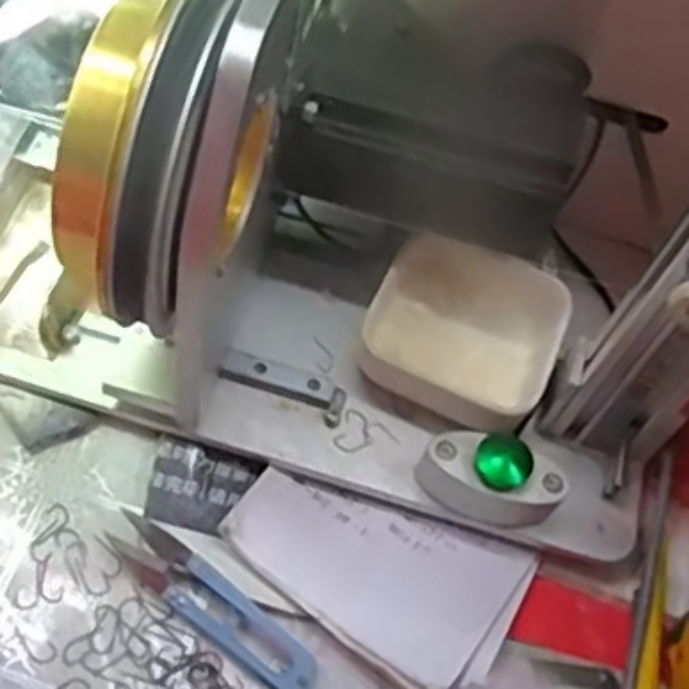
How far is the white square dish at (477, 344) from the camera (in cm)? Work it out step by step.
Opposite edges: (376, 290), (554, 367)
True span ≈ 8.7 cm
Span in the image = sqrt((554 - 376)^2 + (367 - 290)^2) = 194 px
Focal length ≈ 1000 px
Depth = focal length * true span / span in the image = 1000 * 8.7 / 194 = 44.8 cm
